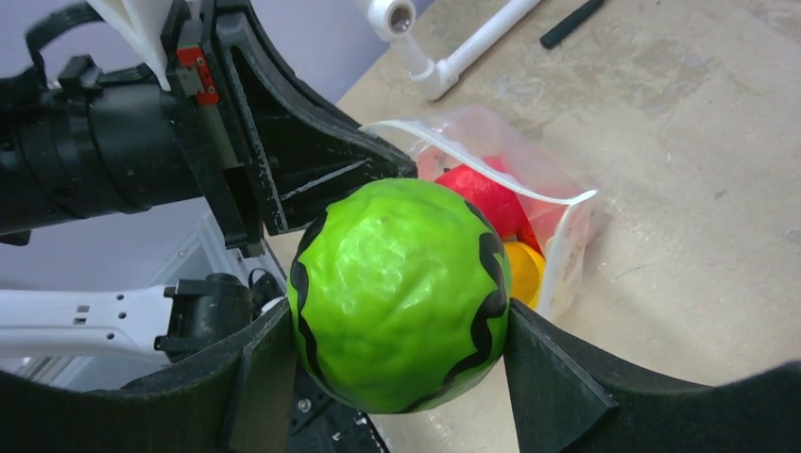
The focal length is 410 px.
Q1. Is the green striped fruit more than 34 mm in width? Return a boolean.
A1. True

